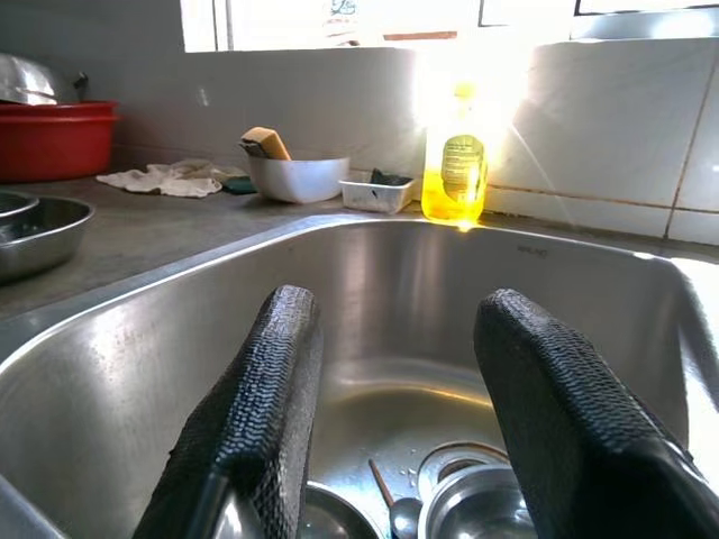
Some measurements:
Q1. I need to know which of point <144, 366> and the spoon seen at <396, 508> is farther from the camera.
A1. the spoon seen at <396, 508>

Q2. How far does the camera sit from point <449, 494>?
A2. 0.352 m

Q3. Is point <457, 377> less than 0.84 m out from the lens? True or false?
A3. true

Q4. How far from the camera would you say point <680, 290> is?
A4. 0.403 m

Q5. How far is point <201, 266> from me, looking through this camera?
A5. 0.353 m

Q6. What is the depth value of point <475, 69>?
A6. 0.516 m

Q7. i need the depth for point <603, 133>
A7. 0.470 m

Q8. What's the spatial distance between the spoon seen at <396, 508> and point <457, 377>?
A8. 0.174 m

